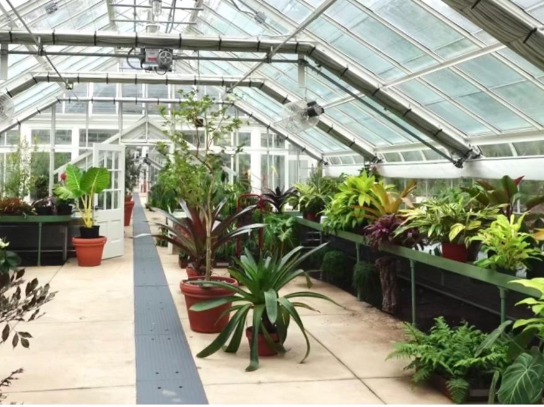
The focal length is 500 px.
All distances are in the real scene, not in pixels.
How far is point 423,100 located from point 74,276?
6137 mm

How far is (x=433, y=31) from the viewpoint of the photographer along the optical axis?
6.33 meters

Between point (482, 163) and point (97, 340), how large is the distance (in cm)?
706

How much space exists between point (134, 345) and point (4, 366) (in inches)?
37.5

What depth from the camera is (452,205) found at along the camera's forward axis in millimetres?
3943

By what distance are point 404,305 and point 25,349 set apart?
3.48 m

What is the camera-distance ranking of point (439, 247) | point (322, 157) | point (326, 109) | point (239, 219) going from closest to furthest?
point (439, 247) < point (239, 219) < point (326, 109) < point (322, 157)

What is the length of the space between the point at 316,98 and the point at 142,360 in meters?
8.34

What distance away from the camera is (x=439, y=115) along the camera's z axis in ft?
28.2

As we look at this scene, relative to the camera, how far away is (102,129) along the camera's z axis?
13322mm

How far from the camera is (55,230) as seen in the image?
7907mm

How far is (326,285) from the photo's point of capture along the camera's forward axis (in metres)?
6.58

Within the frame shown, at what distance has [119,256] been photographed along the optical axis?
8684mm

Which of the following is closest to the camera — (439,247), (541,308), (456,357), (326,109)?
(541,308)

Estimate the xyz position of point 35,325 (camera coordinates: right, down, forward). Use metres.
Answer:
(-2.16, 1.11, 4.40)

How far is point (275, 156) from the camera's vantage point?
47.2 feet

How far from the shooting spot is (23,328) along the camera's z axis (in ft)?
14.1

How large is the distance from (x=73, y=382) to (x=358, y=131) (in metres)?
9.44

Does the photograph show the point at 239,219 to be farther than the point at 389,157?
No

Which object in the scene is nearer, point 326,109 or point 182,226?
point 182,226

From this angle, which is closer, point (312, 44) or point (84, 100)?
point (312, 44)

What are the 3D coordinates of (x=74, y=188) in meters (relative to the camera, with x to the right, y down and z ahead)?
(-3.12, -0.24, 7.70)

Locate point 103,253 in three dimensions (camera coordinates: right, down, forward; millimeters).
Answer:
(-2863, 850, 8284)
